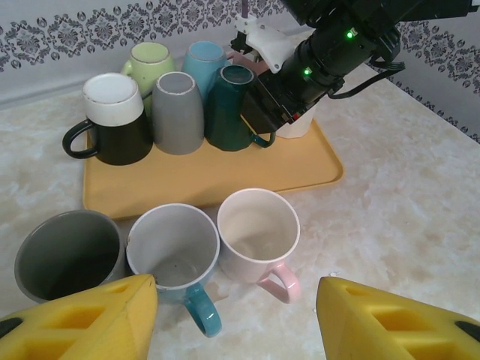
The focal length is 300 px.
If the plain grey mug at (177, 106) and the teal handle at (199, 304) were towed in a line straight toward the camera, would the plain grey mug at (177, 106) be in front?
Options: no | yes
no

If the camera moved only as far as the teal handle is away, would it still fall short of the plain grey mug at (177, 106)?
Options: yes | no
yes

Which side of the photo, top or bottom, should a crop start from so that the teal handle disappears before the plain grey mug at (177, 106)?
Options: bottom | top
bottom

